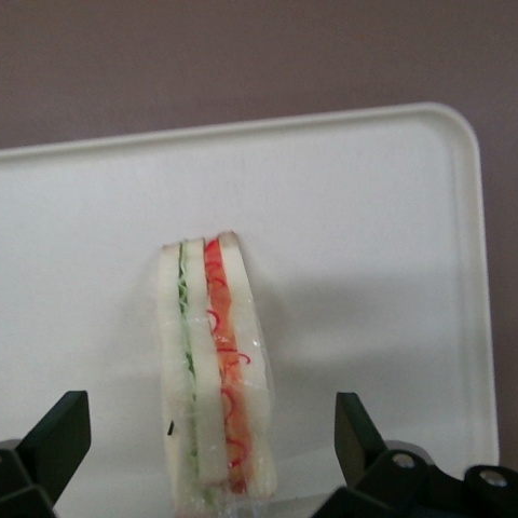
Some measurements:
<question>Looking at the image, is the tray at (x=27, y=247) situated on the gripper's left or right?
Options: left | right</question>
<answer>left</answer>
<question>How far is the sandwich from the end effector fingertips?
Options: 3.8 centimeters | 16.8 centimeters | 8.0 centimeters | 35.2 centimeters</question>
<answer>3.8 centimeters</answer>
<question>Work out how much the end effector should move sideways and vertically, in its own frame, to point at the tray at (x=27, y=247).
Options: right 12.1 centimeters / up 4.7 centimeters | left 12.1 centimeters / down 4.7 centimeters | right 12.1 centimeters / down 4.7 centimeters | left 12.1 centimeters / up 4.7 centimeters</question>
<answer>left 12.1 centimeters / up 4.7 centimeters</answer>
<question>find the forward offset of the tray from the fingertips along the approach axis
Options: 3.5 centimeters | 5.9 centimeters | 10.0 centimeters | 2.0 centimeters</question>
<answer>10.0 centimeters</answer>
